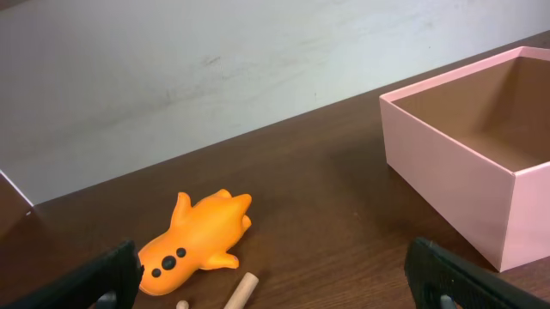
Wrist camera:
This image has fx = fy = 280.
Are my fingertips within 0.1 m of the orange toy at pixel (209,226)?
nope
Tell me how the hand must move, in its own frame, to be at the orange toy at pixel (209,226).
0.074 m left, then 0.135 m down, then 0.173 m forward
